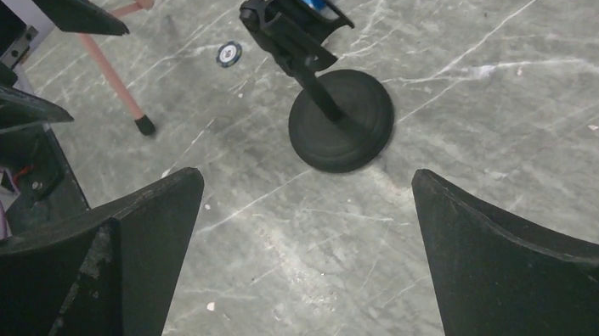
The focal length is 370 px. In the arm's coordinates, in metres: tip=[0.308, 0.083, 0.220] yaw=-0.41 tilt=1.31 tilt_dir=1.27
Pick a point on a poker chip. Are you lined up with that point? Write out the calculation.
Poker chip: pixel (231, 49)
Going straight down, the gripper lands at: (406, 241)
Error right in the picture ≈ -0.211 m
Error up in the picture ≈ 0.264 m
Picture right, in the arm's axes = (cos(yaw), sin(yaw)) = (cos(-0.41), sin(-0.41)) = (0.917, -0.399)
Picture up, in the arm's axes = (-sin(yaw), cos(yaw)) = (0.399, 0.917)
Move = error right × picture right + error up × picture up = -0.211 × (0.917, -0.399) + 0.264 × (0.399, 0.917) = (-0.088, 0.326) m
New position = tip + move = (0.308, 0.083) + (-0.088, 0.326) = (0.220, 0.409) m
Length of the move = √((-0.088)² + 0.326²) = 0.338 m
Lined up (within 0.02 m)? 0.338 ≥ 0.02, so no
